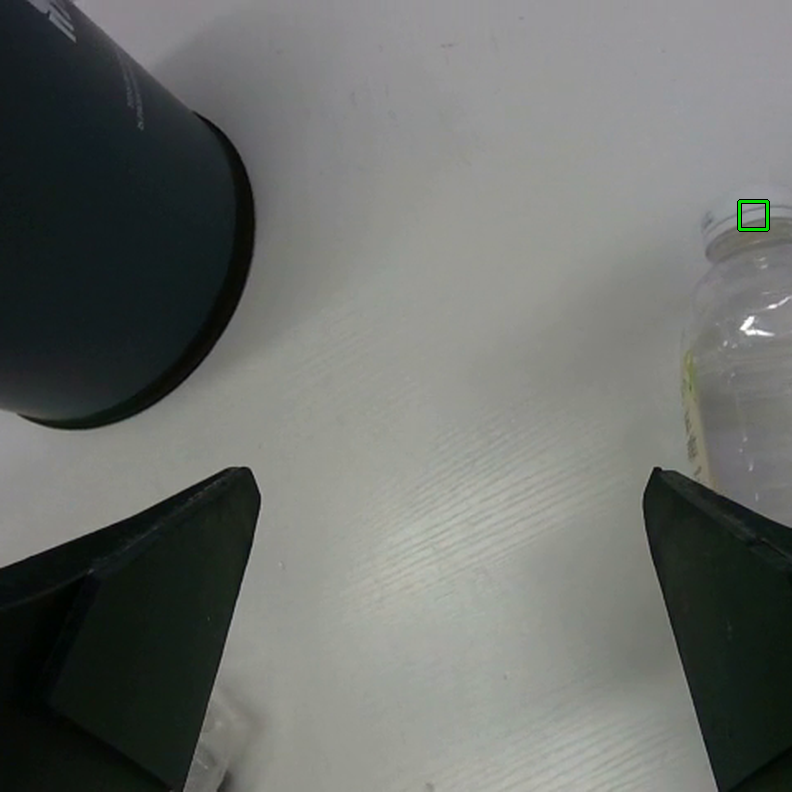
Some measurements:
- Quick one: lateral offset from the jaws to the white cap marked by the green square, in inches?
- 4.9 in to the right or so.
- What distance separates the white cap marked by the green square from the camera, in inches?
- It's roughly 10.4 in from the lens.
